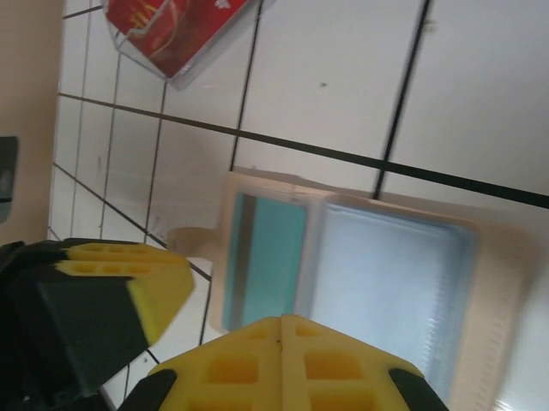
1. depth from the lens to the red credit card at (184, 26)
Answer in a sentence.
The z-distance from the camera to the red credit card at (184, 26) is 0.206 m.
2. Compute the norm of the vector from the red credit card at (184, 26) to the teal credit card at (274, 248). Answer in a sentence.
A straight line from the red credit card at (184, 26) to the teal credit card at (274, 248) would be 0.146 m long.
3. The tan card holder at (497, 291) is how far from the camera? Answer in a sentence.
The distance between the camera and the tan card holder at (497, 291) comes out to 0.113 m.
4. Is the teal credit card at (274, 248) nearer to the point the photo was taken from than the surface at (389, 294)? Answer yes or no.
No
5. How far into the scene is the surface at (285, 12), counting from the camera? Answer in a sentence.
In camera coordinates, the surface at (285, 12) has a depth of 0.181 m.
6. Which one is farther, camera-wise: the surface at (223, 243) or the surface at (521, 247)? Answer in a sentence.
Of the surface at (223, 243) and the surface at (521, 247), the one sitting further away is the surface at (223, 243).
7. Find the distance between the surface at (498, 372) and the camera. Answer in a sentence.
From where the picture was taken, the surface at (498, 372) is about 0.114 m away.
